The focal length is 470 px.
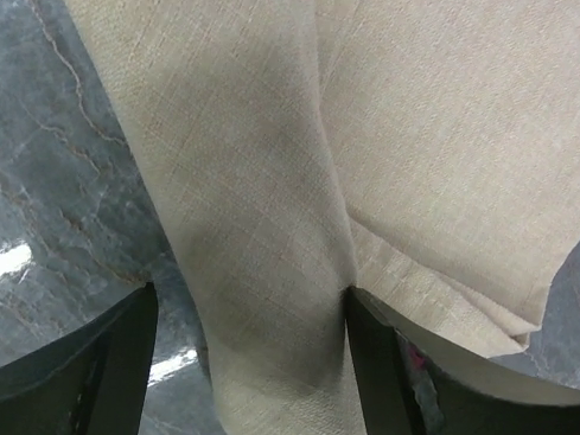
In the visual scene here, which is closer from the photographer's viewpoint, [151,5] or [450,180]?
[151,5]

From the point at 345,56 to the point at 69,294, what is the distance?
116 mm

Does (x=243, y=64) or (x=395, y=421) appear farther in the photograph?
(x=243, y=64)

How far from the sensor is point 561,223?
208mm

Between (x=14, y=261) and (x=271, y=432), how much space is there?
9.7 cm

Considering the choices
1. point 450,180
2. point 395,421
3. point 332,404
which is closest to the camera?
point 395,421

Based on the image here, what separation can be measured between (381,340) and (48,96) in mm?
109

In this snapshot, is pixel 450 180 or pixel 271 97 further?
pixel 450 180

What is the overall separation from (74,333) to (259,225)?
56 mm

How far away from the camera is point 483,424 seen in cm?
6.2

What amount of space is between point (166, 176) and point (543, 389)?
0.095m

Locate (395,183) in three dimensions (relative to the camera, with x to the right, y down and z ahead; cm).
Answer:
(3.8, -1.2, 17.1)

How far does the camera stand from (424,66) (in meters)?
0.162

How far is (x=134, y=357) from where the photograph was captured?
11.9 cm

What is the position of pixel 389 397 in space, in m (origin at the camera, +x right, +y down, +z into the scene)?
(0.022, 0.040, 0.103)

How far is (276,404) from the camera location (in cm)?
14.6

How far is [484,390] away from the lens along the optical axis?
0.069 m

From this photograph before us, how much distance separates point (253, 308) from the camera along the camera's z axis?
0.448ft

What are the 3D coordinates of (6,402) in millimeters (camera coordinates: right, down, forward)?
(-39, 25, 59)

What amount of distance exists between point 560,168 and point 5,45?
204 mm

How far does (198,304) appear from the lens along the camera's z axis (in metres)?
0.140

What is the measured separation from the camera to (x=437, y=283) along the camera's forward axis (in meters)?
0.178

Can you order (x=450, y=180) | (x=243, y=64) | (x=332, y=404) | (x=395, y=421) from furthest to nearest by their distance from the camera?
(x=450, y=180), (x=332, y=404), (x=243, y=64), (x=395, y=421)
